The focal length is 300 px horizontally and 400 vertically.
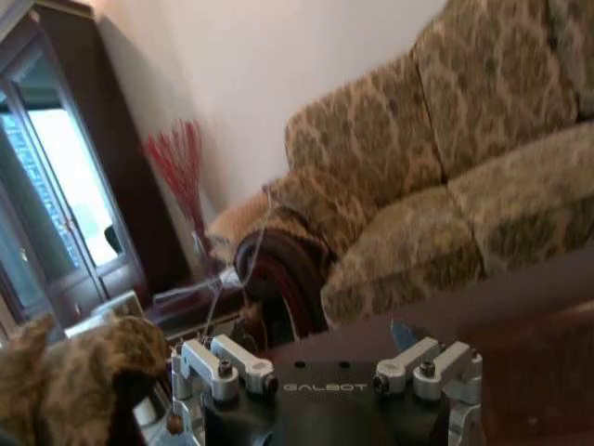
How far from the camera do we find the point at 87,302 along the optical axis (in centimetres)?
221.4

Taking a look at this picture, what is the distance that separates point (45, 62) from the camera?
6.049 ft

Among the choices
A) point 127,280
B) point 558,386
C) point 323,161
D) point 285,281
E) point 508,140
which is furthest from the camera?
point 127,280

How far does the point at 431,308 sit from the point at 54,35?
237.4cm

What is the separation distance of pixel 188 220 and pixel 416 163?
4.758ft

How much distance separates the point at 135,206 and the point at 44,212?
71.7 cm

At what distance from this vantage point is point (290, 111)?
1.89 metres

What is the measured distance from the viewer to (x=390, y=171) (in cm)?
145.4

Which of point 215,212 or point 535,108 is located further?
point 215,212

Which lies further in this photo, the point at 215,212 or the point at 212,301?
the point at 215,212

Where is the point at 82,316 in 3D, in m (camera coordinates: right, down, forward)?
(-1.619, 0.496, 2.208)

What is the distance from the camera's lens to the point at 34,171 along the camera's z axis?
6.766ft

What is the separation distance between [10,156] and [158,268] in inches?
46.35

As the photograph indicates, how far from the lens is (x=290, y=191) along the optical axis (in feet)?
4.05

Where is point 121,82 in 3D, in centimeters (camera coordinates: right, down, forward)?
(-133.1, -80.0, 221.6)

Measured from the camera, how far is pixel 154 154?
198.3 centimetres

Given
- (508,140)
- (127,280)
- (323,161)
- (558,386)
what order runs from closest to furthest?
(558,386) → (508,140) → (323,161) → (127,280)

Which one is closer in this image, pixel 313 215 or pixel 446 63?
pixel 313 215

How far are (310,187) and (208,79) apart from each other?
1188mm

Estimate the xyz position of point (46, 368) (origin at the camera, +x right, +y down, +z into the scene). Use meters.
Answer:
(-0.720, 0.301, 0.845)

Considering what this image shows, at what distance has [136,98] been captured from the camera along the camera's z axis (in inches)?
87.00

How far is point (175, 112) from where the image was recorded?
2140 mm

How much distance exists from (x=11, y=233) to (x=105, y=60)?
1240mm
